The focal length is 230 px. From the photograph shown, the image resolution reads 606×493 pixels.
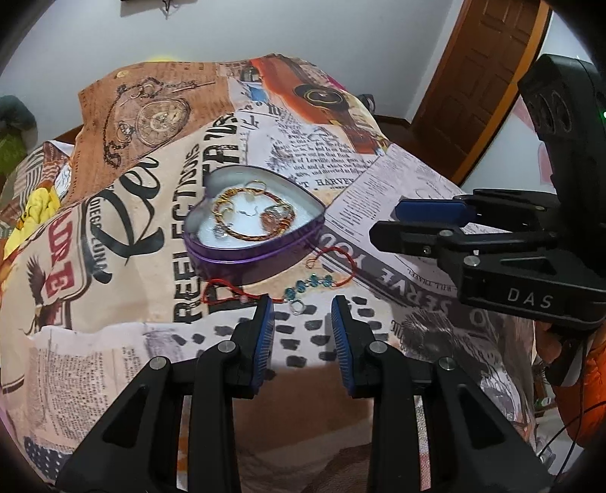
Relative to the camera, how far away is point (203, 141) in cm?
24.1

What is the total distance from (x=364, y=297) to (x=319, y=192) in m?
0.12

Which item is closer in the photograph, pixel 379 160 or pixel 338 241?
pixel 338 241

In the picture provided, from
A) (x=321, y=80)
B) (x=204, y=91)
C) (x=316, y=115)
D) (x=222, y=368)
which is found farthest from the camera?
(x=321, y=80)

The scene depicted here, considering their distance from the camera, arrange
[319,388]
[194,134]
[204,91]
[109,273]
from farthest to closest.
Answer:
[204,91], [194,134], [109,273], [319,388]

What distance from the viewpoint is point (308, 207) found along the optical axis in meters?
0.18

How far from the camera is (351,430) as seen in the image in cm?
9.2

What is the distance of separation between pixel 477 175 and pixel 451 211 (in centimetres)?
119.7

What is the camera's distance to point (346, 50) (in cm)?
115.6

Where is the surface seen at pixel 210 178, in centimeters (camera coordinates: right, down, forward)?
(-7.7, -5.4, 17.5)

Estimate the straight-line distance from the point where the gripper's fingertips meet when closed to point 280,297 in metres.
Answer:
0.02

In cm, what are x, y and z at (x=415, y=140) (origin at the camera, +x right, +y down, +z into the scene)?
(102.7, -95.5, 181.1)

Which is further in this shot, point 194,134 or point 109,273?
point 194,134

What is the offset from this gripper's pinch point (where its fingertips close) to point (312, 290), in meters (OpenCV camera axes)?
(0.006, -0.003, 0.027)

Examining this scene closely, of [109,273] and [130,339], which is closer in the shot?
[130,339]

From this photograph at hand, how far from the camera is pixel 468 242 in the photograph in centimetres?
8.3

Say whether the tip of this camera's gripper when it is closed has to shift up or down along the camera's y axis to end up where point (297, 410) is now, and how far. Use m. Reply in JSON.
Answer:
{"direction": "down", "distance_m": 0.052}

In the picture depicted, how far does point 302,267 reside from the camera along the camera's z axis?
17.1 cm

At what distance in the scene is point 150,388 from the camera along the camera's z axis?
2.02 inches

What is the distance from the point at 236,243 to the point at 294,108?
1.618ft

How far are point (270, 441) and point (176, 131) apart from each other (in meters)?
0.49

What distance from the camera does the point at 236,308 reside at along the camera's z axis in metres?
0.14

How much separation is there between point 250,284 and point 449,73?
7.238ft

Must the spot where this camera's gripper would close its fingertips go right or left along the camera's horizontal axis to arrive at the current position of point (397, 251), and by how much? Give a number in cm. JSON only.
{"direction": "right", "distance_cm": 5.4}

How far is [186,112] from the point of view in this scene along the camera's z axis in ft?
1.27

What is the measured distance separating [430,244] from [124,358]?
0.19 metres

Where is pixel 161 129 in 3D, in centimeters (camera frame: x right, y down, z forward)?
(-29.4, -23.7, 37.2)
